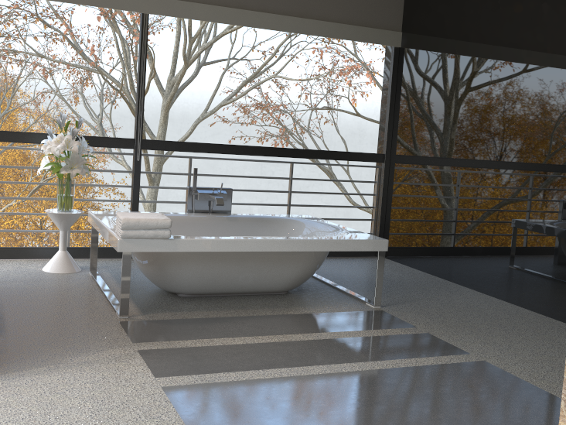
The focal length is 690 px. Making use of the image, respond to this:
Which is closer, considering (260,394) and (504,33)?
(260,394)

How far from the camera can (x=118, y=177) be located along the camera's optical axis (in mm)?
7521

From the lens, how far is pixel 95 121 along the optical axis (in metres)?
20.8

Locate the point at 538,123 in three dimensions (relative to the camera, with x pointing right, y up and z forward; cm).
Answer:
(195, 68, 526)

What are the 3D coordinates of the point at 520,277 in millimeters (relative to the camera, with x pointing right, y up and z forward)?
(1860, -507, 5421)

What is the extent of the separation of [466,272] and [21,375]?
397 cm

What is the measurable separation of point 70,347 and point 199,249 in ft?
3.52

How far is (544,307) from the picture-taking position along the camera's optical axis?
520cm

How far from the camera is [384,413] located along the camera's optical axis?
3128 millimetres

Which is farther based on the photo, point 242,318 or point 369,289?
point 369,289

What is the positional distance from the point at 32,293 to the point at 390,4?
443 centimetres

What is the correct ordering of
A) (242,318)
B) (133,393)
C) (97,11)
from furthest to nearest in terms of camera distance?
(97,11) > (242,318) > (133,393)

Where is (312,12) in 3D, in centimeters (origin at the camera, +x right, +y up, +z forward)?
(29, 193, 657)

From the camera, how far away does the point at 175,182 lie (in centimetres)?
771

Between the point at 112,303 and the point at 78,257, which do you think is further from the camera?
the point at 78,257

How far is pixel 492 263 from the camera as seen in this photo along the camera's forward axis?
571 cm

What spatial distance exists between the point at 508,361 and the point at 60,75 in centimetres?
551

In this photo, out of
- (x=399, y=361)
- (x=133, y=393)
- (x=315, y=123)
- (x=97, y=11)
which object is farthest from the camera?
(x=315, y=123)

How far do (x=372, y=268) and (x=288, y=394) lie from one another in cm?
345

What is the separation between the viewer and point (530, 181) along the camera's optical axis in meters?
5.33

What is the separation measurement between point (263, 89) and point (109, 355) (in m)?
5.17

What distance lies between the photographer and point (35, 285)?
4.97 meters

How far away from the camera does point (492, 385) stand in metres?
3.59
